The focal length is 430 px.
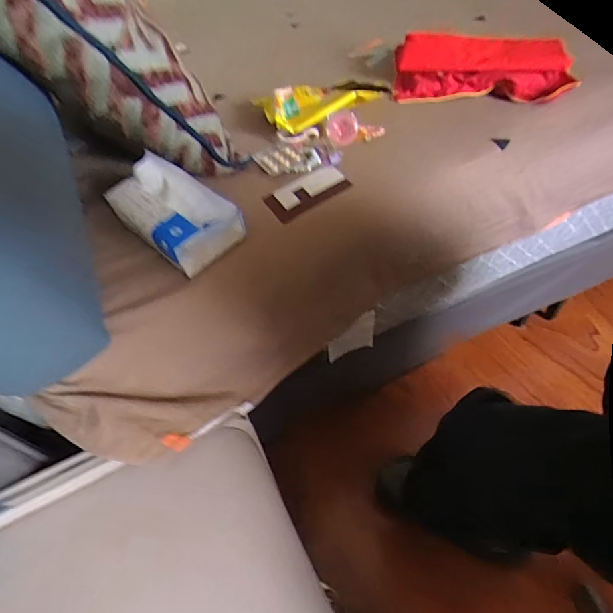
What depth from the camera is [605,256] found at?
0.881m

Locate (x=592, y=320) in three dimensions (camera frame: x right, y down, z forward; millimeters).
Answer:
(686, 35, 1035)

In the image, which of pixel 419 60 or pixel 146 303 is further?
pixel 419 60

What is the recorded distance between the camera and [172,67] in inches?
19.94

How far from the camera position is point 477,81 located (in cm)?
68.1

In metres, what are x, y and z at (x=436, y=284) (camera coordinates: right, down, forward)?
(0.201, -0.035, 0.668)

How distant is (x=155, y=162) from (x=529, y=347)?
89.3 cm

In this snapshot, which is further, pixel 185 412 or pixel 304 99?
pixel 304 99

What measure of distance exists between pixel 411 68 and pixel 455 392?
645 millimetres

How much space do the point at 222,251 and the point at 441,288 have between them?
0.367m

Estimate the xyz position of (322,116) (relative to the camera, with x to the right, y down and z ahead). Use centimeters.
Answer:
(2.4, -27.2, 62.0)

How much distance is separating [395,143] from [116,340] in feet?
1.478

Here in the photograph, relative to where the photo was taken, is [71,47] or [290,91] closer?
[71,47]

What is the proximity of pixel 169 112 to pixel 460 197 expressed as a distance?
39.3 centimetres

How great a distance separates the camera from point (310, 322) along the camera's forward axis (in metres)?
0.553

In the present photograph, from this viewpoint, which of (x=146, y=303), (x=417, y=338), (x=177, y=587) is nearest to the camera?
(x=177, y=587)

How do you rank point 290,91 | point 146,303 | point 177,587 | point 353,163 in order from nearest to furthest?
point 177,587 < point 146,303 < point 353,163 < point 290,91

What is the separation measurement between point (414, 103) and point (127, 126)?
438 millimetres

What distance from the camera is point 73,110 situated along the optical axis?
0.510 metres

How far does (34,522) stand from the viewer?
403 mm

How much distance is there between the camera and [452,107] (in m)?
0.680

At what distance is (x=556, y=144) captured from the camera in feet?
2.089

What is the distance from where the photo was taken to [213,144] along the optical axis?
0.568m
